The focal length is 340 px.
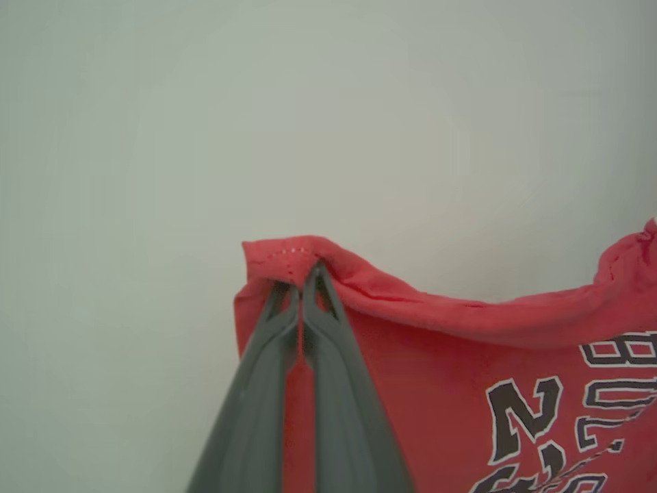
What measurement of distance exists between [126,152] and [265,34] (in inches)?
7.16

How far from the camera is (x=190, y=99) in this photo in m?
0.310

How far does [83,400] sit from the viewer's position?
11.12 inches

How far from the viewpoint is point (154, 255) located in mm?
278

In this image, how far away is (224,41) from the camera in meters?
0.311

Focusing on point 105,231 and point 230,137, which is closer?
point 105,231

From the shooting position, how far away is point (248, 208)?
1.038 ft

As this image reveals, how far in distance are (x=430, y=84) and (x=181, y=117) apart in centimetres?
28.1

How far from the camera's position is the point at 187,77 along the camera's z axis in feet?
1.002

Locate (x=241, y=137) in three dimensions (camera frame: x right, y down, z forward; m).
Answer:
(-0.089, -0.111, 0.329)

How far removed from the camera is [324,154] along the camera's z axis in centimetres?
35.8

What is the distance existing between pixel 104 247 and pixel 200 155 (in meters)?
0.123

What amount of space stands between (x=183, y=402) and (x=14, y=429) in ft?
0.489

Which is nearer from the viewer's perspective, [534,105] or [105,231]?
[105,231]

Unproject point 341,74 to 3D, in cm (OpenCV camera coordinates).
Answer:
(1.4, -18.7, 36.1)

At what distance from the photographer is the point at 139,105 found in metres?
0.294

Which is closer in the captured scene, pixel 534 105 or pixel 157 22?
pixel 157 22
